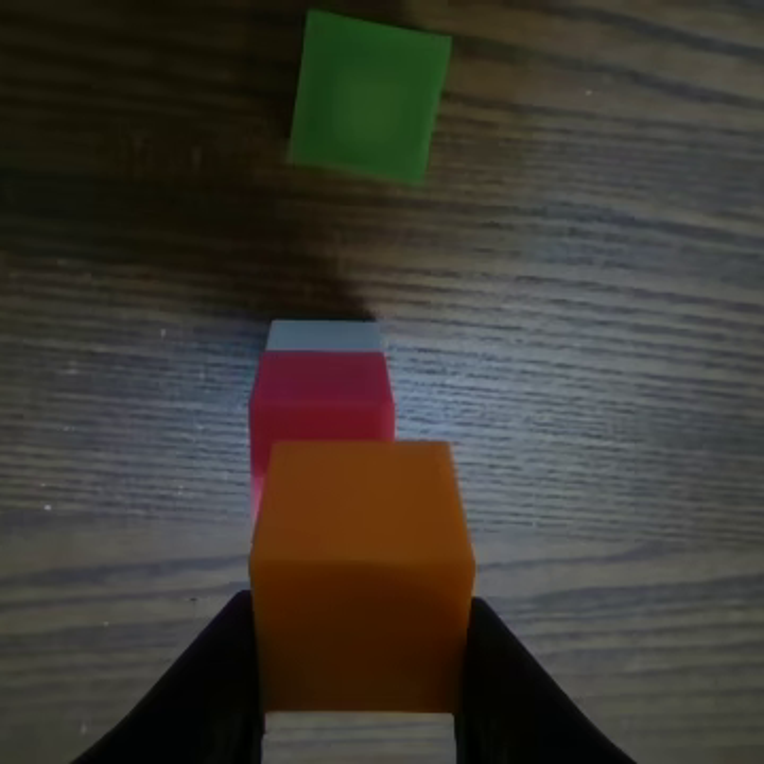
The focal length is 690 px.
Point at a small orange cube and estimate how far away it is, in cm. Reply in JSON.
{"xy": [361, 552], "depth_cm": 7.9}
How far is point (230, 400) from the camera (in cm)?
17.3
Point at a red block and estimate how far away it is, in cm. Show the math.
Position in the image: (319, 391)
Opposite edges: (251, 431), (393, 431)
Size in the image = 393 - 251 = 142 px
Physical size ~ 2.5 cm
Distance from the camera = focal length * physical size / size in the image = 690 * 2.5 / 142 = 12.1 cm
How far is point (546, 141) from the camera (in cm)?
15.2
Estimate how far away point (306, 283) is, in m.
0.16
